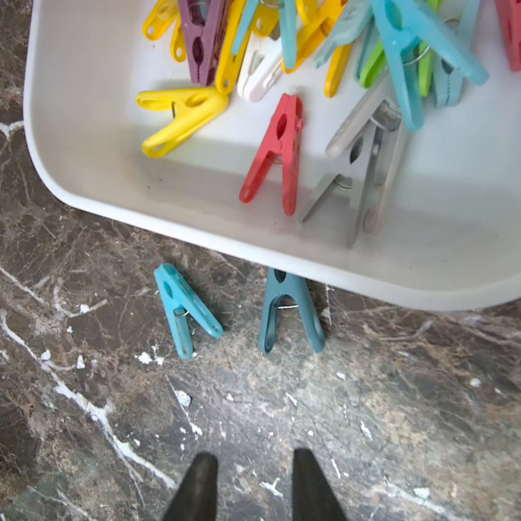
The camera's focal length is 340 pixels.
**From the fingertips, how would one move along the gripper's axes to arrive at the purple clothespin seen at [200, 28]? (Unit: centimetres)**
3 to the left; 11 up; 15 forward

